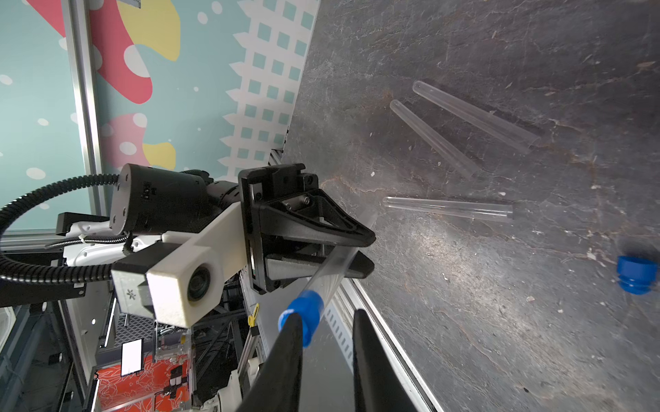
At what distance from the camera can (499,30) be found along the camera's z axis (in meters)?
0.23

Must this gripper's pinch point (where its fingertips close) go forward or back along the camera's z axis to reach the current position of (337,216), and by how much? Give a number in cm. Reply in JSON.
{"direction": "forward", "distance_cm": 8.7}

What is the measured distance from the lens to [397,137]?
32.4 cm

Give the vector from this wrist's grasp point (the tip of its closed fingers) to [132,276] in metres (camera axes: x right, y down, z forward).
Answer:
(-0.101, -0.013, 0.026)

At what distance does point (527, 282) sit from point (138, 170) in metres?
0.35

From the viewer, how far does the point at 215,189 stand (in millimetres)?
238

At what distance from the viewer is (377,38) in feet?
1.19

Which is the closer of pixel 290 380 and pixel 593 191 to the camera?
pixel 290 380

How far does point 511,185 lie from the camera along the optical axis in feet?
0.70

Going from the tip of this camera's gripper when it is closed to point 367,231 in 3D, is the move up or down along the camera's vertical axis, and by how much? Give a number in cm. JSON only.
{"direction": "up", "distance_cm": 3.0}

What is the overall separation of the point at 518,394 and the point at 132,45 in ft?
2.52

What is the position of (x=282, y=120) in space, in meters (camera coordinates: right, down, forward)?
(-0.125, -0.223, 0.694)

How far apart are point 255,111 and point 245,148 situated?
0.11 m

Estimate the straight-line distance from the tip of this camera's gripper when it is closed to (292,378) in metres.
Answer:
0.03

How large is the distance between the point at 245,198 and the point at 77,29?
51.8 cm

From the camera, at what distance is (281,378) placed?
0.07m

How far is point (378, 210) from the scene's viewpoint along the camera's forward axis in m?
0.35

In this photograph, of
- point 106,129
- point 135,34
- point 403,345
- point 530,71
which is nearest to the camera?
point 530,71

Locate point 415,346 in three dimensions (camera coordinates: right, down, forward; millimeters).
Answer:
(116, 175, 293)

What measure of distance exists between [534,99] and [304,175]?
0.21 m

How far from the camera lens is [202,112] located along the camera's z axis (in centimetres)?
58.5

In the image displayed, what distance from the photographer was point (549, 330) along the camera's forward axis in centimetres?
19.1

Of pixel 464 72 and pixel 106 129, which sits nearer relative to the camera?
pixel 464 72

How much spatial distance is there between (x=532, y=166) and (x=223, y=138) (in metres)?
0.65

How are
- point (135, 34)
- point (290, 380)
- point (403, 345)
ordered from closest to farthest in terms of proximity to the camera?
point (290, 380)
point (403, 345)
point (135, 34)

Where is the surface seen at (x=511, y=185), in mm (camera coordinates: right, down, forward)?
(174, -12, 214)

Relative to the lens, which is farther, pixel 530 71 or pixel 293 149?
pixel 293 149
